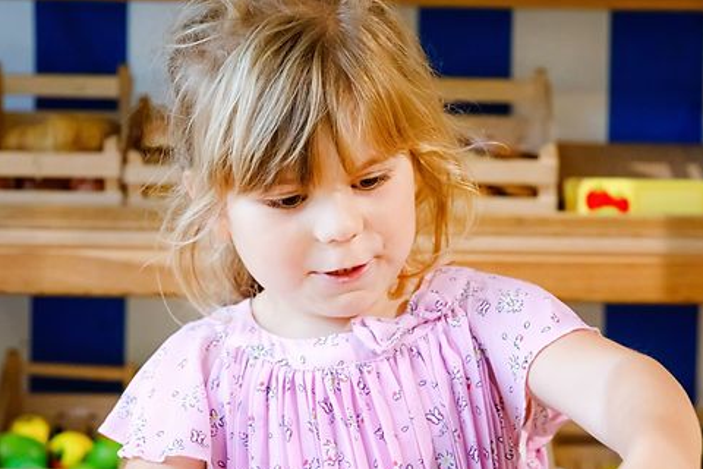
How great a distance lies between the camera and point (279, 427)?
135 centimetres

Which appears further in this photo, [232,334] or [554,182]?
[554,182]

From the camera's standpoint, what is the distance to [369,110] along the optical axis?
119cm

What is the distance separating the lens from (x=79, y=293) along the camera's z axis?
2.30m

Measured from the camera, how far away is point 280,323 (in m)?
1.37

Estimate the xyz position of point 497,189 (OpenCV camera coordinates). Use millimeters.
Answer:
(216, -66, 2378)

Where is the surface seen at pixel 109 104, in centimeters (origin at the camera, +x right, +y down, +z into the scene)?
(-41, -22, 272)

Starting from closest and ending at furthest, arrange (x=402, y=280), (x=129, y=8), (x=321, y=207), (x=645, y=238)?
(x=321, y=207), (x=402, y=280), (x=645, y=238), (x=129, y=8)

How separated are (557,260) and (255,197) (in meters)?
1.15

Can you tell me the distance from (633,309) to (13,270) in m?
1.08

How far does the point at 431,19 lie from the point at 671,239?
664mm

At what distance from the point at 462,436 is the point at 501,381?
57 mm

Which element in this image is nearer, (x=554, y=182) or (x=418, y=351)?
(x=418, y=351)

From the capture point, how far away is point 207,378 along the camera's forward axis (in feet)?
4.48

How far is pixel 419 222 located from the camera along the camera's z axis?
1.42 m

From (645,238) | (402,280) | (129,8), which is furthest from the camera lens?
(129,8)

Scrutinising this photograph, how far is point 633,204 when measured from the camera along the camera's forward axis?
2.36 m

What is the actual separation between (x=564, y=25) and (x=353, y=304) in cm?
159

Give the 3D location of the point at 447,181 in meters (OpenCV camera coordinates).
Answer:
(0.08, -0.04, 1.35)

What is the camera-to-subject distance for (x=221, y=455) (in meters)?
1.36

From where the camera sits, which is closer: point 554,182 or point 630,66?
point 554,182

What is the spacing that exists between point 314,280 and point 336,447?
19cm

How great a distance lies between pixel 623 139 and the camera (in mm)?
2734
